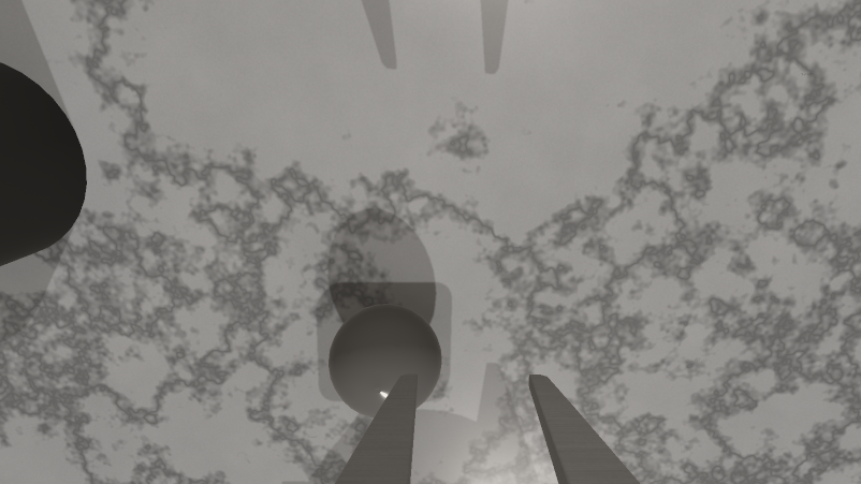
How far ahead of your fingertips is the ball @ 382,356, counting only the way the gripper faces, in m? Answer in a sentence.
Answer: The fingertips would draw even with the ball @ 382,356 after a forward move of 0.04 meters.
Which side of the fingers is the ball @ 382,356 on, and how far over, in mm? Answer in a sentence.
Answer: Relative to the jaws, the side-to-side position of the ball @ 382,356 is 29 millimeters to the left.
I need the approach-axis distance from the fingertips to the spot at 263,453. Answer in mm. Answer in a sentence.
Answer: The fingertips would draw even with the spot at 263,453 after a forward move of 81 millimeters.
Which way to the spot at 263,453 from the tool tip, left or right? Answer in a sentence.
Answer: To grasp the spot at 263,453, the jaws have to slide left.
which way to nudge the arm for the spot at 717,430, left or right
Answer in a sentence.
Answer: To center on the spot at 717,430, the arm must translate right.
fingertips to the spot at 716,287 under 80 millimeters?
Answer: no
